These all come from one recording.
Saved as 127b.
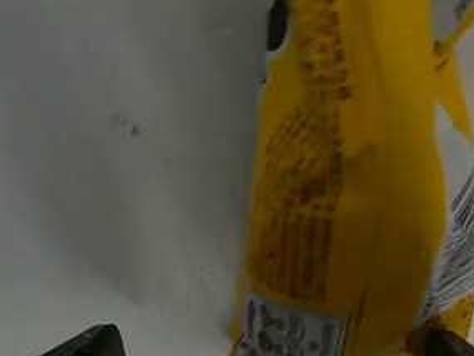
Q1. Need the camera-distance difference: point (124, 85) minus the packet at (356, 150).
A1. 37 millimeters

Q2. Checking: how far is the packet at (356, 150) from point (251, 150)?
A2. 42 millimeters

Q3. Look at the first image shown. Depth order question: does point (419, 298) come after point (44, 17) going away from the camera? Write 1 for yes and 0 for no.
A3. 0

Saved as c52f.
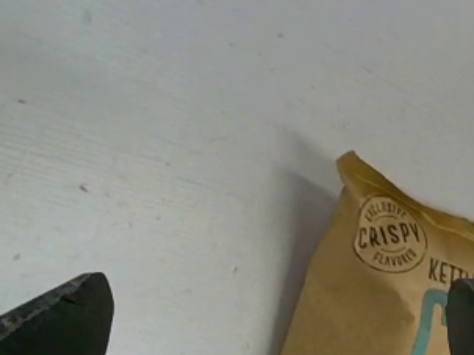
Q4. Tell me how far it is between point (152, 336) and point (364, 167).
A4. 142 millimeters

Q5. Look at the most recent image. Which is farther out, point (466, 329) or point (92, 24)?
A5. point (92, 24)

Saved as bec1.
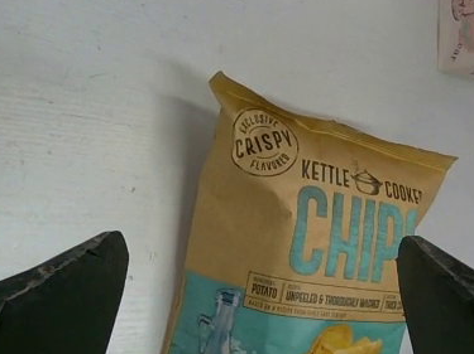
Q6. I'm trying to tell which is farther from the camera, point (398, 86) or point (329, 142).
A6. point (398, 86)

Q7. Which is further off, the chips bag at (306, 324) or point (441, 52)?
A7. point (441, 52)

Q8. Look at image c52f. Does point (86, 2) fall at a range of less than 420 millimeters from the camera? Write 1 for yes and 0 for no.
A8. 1

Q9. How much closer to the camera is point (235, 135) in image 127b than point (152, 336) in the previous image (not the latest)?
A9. 171 millimeters

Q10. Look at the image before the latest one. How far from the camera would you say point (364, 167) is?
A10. 329 millimeters

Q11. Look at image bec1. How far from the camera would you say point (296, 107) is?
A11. 398 millimeters

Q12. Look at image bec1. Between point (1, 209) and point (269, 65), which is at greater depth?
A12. point (269, 65)

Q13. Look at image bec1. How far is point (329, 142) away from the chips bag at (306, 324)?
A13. 115 millimeters

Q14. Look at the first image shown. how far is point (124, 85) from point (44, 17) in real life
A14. 20 millimeters

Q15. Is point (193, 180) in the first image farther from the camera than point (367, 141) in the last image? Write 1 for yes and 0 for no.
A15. 0

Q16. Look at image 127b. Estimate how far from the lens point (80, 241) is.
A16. 159 millimeters

